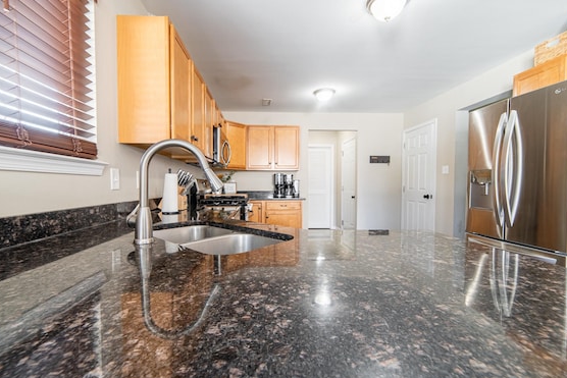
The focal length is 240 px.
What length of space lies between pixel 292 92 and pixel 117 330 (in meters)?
3.39

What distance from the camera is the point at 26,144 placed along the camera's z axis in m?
0.78

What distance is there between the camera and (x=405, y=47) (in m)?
2.30

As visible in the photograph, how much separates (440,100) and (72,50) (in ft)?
13.6

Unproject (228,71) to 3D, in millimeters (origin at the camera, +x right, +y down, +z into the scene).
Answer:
(-628, -1330, 2684)

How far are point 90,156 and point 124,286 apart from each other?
96 centimetres

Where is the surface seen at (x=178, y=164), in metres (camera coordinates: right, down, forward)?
(-1.14, -0.27, 2.56)

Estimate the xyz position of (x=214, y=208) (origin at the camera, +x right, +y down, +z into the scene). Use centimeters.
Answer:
(-71, 19, 242)

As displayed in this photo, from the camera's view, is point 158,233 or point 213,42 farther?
point 213,42

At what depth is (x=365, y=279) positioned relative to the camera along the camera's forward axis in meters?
0.52

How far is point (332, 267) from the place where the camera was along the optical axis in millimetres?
593

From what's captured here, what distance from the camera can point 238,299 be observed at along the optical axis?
414mm

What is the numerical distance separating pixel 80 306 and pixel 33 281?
219 millimetres

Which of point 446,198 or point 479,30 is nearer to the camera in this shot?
point 479,30

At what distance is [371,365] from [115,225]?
51.7 inches

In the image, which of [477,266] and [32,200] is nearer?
[477,266]

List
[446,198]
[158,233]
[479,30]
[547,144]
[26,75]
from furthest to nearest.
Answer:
[446,198] > [479,30] > [547,144] > [158,233] > [26,75]

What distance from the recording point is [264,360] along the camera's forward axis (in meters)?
0.27

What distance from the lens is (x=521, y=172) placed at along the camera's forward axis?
189cm

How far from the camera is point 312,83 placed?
120 inches

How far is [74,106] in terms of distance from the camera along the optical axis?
1024mm

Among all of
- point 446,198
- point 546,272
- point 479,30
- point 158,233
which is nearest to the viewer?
point 546,272

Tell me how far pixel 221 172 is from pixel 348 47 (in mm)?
2729
